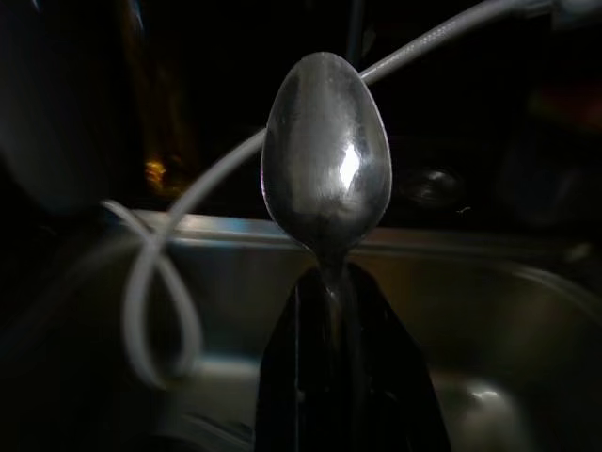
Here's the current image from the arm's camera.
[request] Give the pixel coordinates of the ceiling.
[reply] I can't see the ceiling here.
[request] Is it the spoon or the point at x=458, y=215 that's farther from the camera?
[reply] the point at x=458, y=215
